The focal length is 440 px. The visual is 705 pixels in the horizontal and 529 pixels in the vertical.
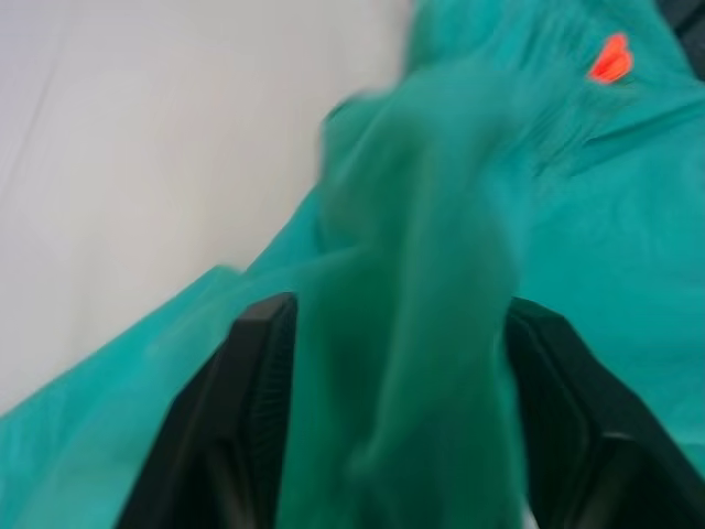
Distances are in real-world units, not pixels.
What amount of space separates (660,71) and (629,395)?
22.9cm

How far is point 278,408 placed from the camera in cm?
7.8

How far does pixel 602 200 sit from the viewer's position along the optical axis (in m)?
0.193

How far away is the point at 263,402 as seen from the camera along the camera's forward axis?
0.231 ft

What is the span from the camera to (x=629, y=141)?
0.675 feet

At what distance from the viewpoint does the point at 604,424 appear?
0.061 m

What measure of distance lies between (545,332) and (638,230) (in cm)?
14.6

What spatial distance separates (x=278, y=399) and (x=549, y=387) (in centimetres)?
4.6

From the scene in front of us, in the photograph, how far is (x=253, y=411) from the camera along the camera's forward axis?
0.066 metres

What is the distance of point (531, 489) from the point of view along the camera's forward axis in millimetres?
74

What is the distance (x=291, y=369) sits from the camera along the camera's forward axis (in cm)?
8.9

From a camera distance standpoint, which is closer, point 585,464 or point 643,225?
point 585,464

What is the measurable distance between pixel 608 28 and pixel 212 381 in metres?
0.271

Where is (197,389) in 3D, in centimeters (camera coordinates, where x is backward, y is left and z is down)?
(-6.7, 2.4, 1.9)

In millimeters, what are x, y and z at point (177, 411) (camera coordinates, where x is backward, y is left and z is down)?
(-64, 26, 21)

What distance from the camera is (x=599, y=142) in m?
0.203

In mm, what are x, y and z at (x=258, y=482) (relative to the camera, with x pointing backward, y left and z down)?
(-68, 15, 34)

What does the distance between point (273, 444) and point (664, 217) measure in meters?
0.197

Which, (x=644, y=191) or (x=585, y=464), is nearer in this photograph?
(x=585, y=464)
